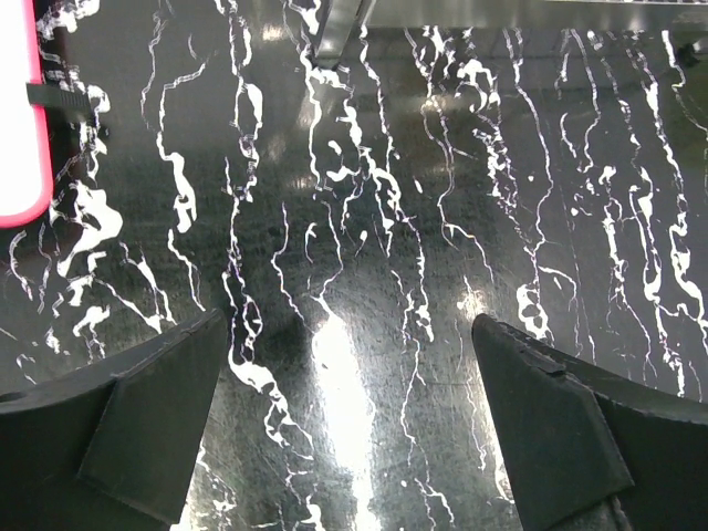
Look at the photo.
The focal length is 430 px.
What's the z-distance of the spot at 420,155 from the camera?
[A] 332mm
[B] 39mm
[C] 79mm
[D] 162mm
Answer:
[A]
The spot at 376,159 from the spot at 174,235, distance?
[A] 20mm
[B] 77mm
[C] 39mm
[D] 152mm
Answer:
[D]
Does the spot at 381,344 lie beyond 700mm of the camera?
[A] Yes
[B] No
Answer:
[B]
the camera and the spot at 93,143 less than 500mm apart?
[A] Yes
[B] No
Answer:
[A]
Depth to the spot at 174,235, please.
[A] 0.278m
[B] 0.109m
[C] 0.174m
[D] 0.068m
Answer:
[A]
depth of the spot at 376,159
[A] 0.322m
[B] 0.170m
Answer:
[A]
